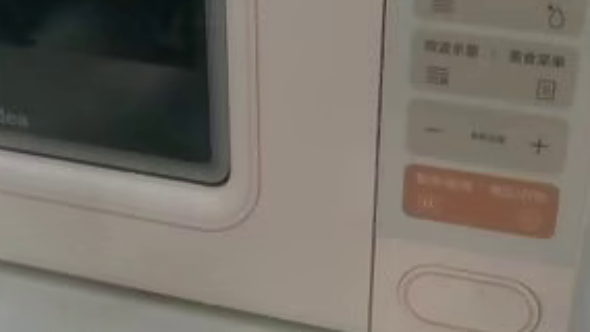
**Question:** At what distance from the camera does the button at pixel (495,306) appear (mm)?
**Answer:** 328 millimetres

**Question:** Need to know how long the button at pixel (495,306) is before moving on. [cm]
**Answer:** 5.7 centimetres

